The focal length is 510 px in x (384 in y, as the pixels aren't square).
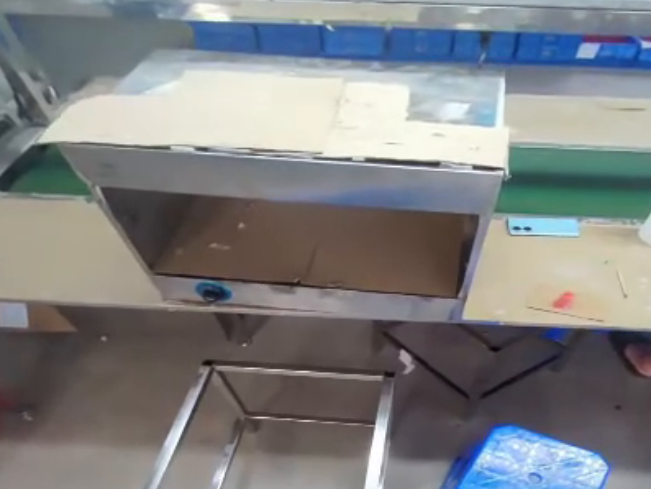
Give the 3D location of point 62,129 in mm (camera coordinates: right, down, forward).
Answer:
(-346, -181, 865)

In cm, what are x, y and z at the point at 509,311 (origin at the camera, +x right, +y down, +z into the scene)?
(35.4, 16.1, 95.5)

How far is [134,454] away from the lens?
1.491 m

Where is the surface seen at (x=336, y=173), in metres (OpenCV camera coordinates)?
(0.021, -0.112, 0.774)

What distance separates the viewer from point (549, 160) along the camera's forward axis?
154.0 cm

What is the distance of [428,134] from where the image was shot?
0.803m

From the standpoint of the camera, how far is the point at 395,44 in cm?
396.4

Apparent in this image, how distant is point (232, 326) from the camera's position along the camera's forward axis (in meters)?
1.796

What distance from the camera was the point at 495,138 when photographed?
2.586 ft

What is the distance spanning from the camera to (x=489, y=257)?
3.707 ft

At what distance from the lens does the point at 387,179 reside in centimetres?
76.1

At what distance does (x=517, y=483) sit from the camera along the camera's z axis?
854 mm
